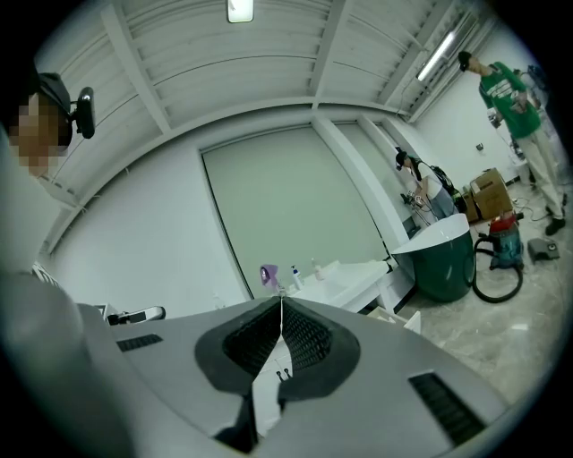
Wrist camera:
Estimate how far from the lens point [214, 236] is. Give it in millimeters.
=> Around 1010 mm.
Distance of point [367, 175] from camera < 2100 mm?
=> Yes.
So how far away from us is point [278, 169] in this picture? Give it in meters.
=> That's 1.416 m.
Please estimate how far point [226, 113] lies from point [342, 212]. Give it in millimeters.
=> approx 1712 mm
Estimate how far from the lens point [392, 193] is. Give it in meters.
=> 1.596 m, roughly.
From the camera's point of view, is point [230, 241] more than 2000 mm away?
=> No.
